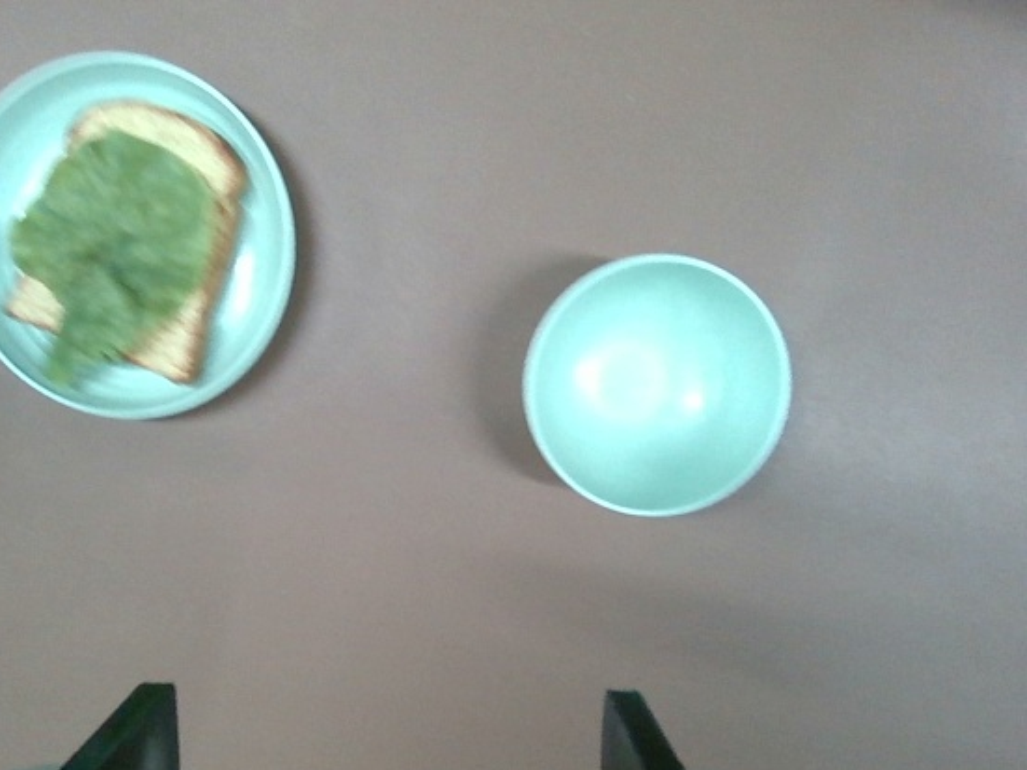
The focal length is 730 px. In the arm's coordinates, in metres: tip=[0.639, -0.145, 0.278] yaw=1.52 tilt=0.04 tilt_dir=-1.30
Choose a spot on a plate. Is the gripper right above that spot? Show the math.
Plate: pixel (13, 144)
Spot straight below the gripper: (439, 509)
Gap right in the image ~ -0.238 m
Gap up in the image ~ 0.219 m
Image right, in the arm's axes = (cos(yaw), sin(yaw)) = (cos(1.52), sin(1.52)) = (0.051, 0.999)
Image up, in the arm's axes = (-sin(yaw), cos(yaw)) = (-0.999, 0.051)
Move = gap right * image right + gap up * image up = -0.238 * (0.051, 0.999) + 0.219 * (-0.999, 0.051) = (-0.231, -0.227) m
New position = tip + move = (0.639, -0.145) + (-0.231, -0.227) = (0.408, -0.372) m
Length of the move = sqrt((-0.231)**2 + (-0.227)**2) = 0.324 m
Lined up (within 0.02 m)? 0.324 >= 0.02, so no
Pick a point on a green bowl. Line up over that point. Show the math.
Green bowl: pixel (657, 381)
Spot straight below the gripper: (439, 509)
Gap right in the image ~ 0.128 m
Gap up in the image ~ 0.076 m
Image right, in the arm's axes = (cos(yaw), sin(yaw)) = (cos(1.52), sin(1.52)) = (0.051, 0.999)
Image up, in the arm's axes = (-sin(yaw), cos(yaw)) = (-0.999, 0.051)
Move = gap right * image right + gap up * image up = 0.128 * (0.051, 0.999) + 0.076 * (-0.999, 0.051) = (-0.069, 0.132) m
New position = tip + move = (0.639, -0.145) + (-0.069, 0.132) = (0.570, -0.013) m
Length of the move = sqrt((-0.069)**2 + 0.132**2) = 0.149 m
Lined up before moving (within 0.02 m)? 0.149 >= 0.02, so no
